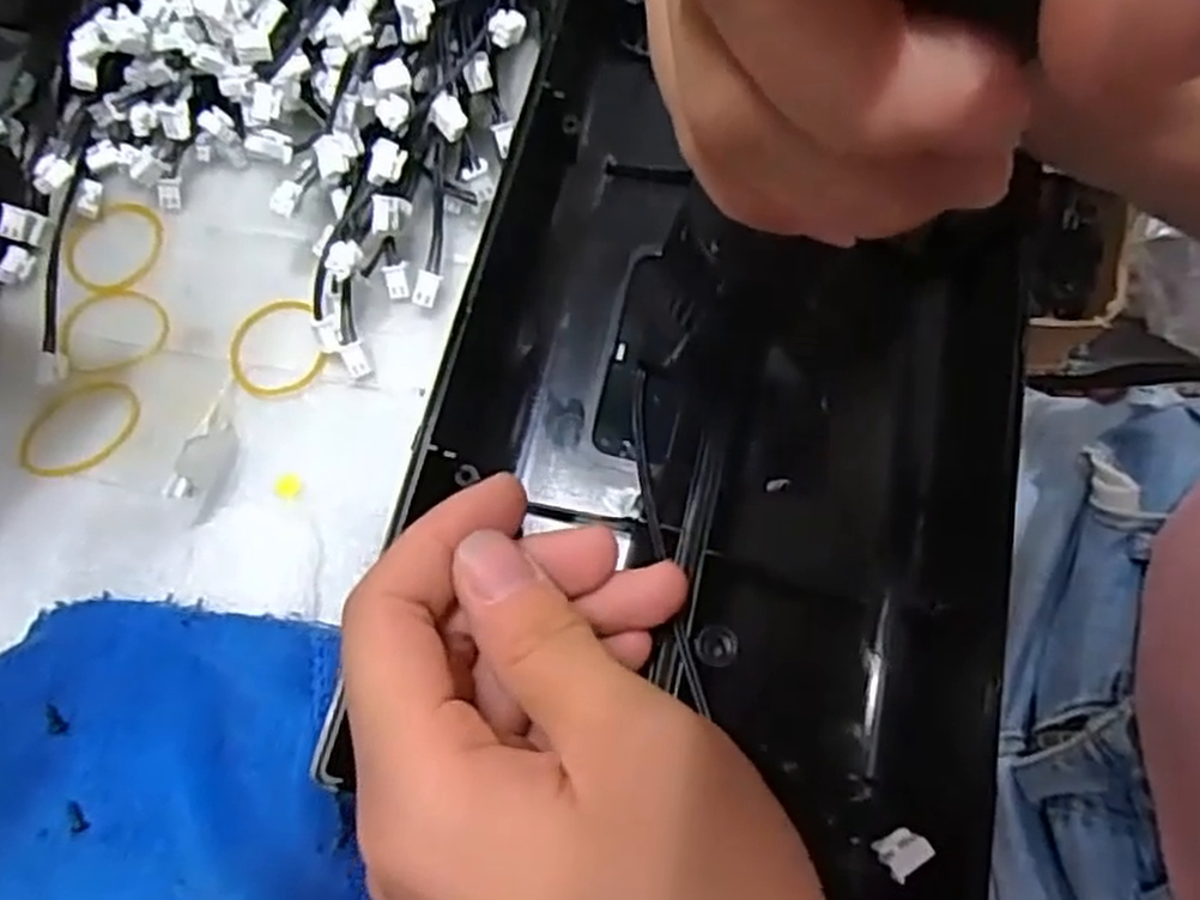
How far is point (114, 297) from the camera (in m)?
0.268
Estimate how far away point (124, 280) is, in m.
0.280
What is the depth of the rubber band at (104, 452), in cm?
26.0
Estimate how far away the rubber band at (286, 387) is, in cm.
26.8
